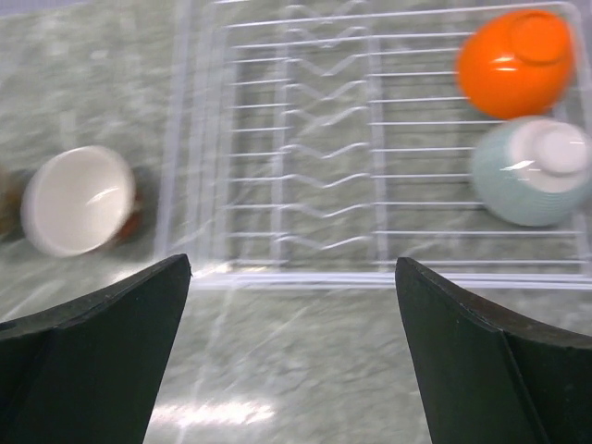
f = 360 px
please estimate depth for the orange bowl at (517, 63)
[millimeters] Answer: 340
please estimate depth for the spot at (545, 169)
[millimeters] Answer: 312
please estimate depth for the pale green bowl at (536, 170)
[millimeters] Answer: 317
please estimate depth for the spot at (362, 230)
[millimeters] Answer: 396
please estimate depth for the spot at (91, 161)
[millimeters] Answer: 401
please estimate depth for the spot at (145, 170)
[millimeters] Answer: 442
